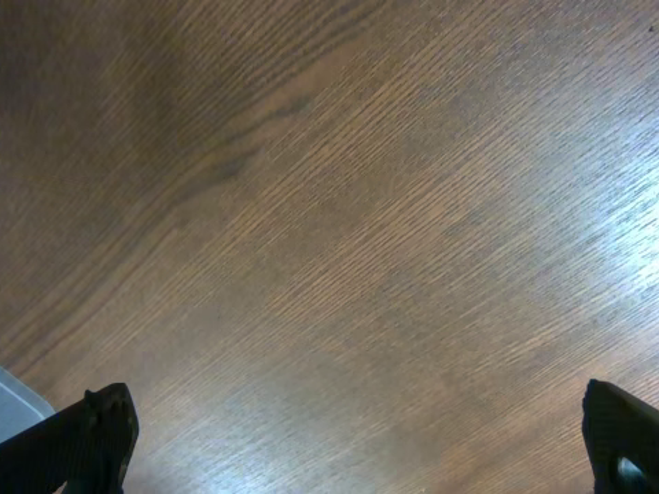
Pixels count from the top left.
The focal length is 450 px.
camera-nearest of the point at (623,239) and the point at (80,277)	The point at (623,239)
camera-nearest of the point at (510,382) and the point at (251,51)	The point at (251,51)
the point at (383,268) depth (from camera)	9.8 inches
the point at (213,87) z-depth	9.0 inches
the point at (272,170) camera depth	9.4 inches
